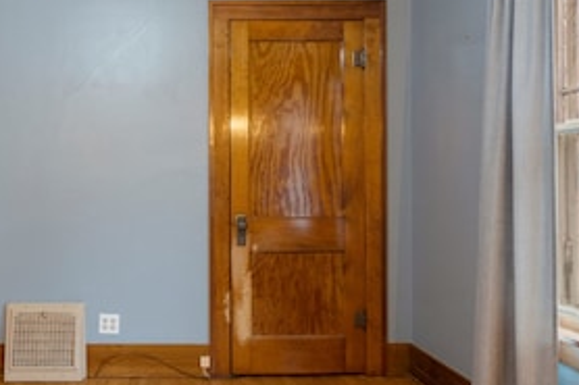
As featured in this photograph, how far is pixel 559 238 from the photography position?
8.86 ft

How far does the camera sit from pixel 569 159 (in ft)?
8.86

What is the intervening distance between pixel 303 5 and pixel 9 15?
1.68 metres

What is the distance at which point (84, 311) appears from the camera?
3.48 meters

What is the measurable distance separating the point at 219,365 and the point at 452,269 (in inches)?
53.5

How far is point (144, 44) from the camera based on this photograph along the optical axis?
11.8 feet

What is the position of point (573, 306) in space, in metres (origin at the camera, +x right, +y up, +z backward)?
(1.05, -0.44, -2.70)

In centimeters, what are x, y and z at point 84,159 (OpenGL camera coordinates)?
(-119, 19, -353)

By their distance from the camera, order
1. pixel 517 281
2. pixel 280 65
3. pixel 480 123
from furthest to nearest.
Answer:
pixel 280 65 → pixel 480 123 → pixel 517 281

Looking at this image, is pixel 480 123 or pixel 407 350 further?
pixel 407 350

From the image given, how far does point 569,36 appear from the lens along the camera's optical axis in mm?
2733

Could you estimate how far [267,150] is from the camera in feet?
12.2

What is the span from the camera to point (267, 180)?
3716 mm

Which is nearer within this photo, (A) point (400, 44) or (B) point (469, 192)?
(B) point (469, 192)

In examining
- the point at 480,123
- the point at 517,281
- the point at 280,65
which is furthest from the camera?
the point at 280,65

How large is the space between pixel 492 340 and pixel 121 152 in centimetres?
211

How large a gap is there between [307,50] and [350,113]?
438 mm

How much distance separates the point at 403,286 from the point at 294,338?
701 millimetres

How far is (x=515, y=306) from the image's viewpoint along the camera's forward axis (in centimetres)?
256

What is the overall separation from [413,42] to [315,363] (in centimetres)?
192

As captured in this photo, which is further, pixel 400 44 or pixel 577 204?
pixel 400 44

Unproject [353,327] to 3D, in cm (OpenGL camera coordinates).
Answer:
(34, -79, -381)

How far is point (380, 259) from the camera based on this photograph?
384 cm
